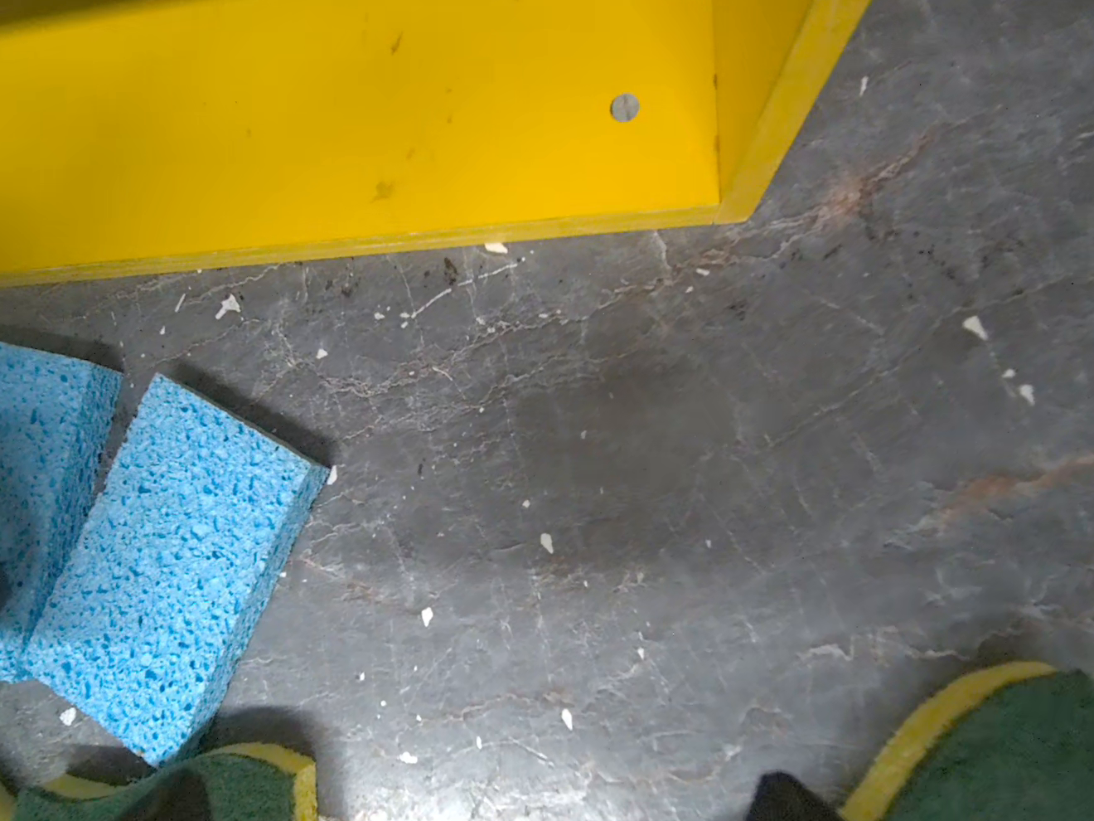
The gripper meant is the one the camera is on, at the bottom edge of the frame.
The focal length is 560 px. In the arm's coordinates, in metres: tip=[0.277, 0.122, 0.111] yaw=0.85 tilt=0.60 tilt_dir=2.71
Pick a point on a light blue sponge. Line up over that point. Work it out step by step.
Light blue sponge: pixel (16, 412)
Going straight down, the gripper lands at: (533, 663)
Error right in the image ~ -0.206 m
Error up in the image ~ 0.089 m
Image right, in the arm's axes = (cos(yaw), sin(yaw)) = (cos(0.85), sin(0.85)) = (0.660, 0.751)
Image up, in the arm's axes = (-sin(yaw), cos(yaw)) = (-0.751, 0.660)
Move = error right * image right + error up * image up = -0.206 * (0.660, 0.751) + 0.089 * (-0.751, 0.660) = (-0.203, -0.096) m
Goal = tip + move = (0.277, 0.122) + (-0.203, -0.096) = (0.074, 0.026) m
Distance to move = sqrt((-0.203)**2 + (-0.096)**2) = 0.225 m
Lined up before the move (within 0.02 m)? 0.225 >= 0.02, so no
